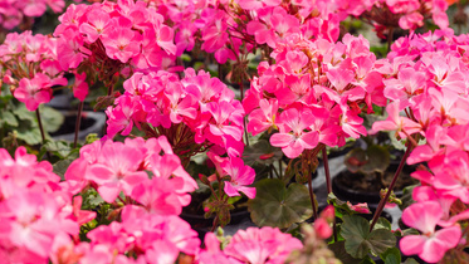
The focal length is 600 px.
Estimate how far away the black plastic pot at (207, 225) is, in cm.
208.6
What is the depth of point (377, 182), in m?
2.381
